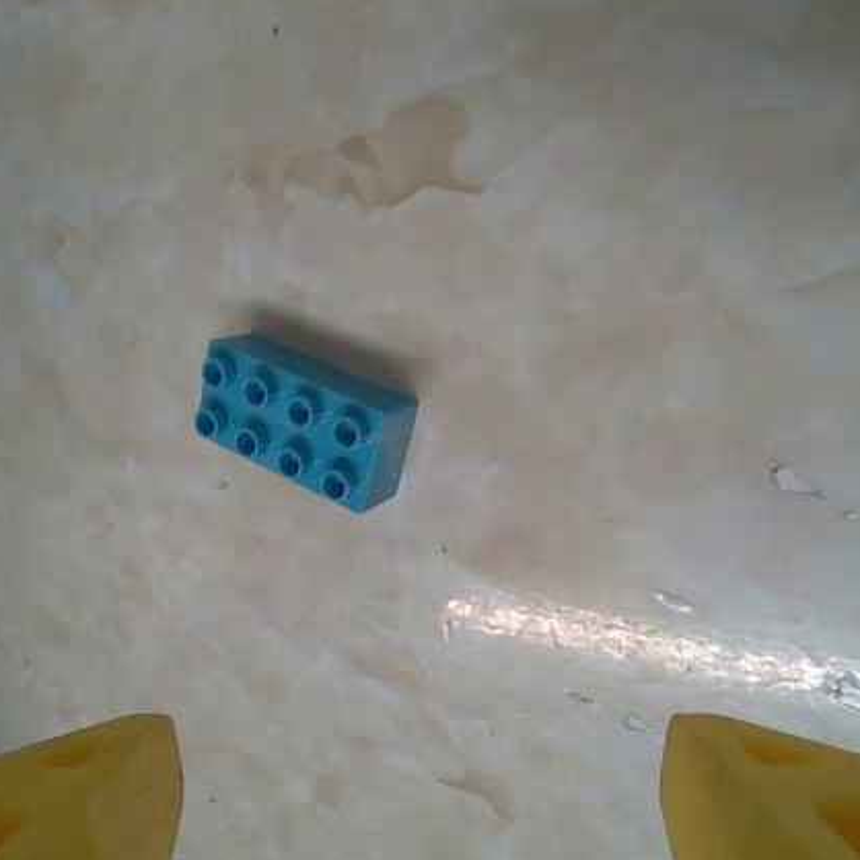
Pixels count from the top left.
Prompt: Check the length of the blue lego. In centimetres, please. Digits only.
Response: 6.4

Prompt: How wide does the hand have to open to take the blue lego (centimetres)? Digits only.
Response: 3.4

Prompt: From where this photo was taken, how far away is the blue lego (centimetres)? Digits only.
Response: 22.9

